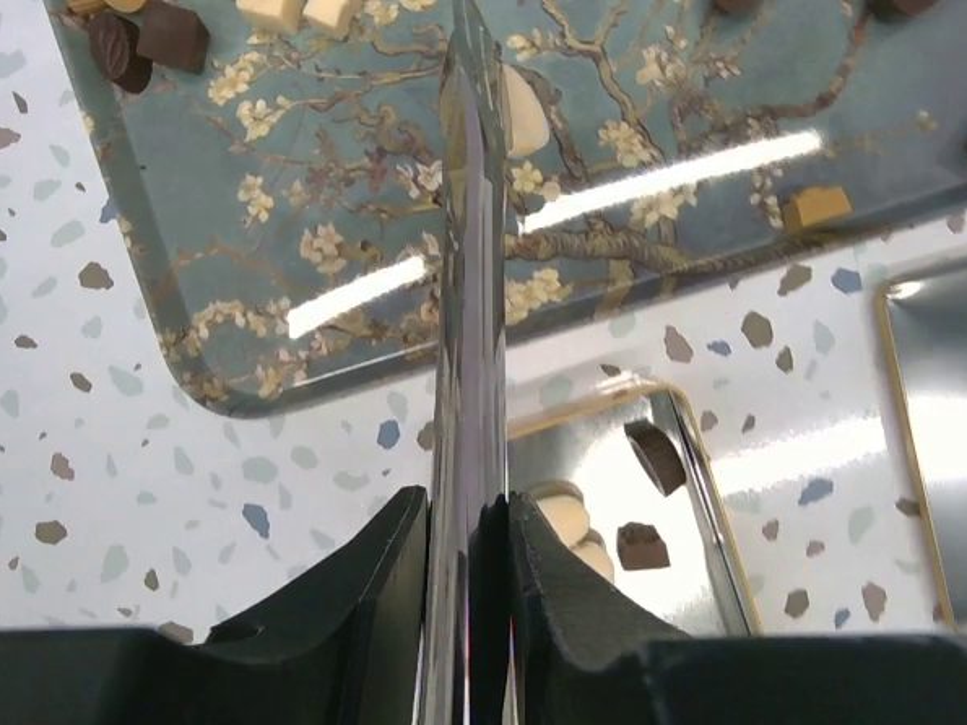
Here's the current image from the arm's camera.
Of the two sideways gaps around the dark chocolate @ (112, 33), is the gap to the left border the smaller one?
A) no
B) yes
B
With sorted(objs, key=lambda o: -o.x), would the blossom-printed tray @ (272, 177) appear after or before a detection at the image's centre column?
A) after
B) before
A
